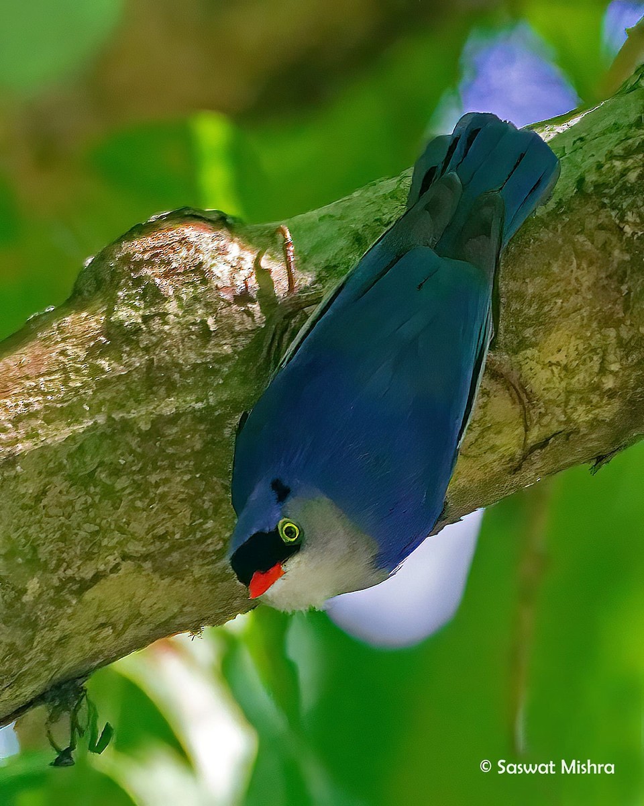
the bird near column 382, row 379 estimated length = 11.5 centimeters.
the bird near column 382, row 379 grasp width = 4.1 centimeters.
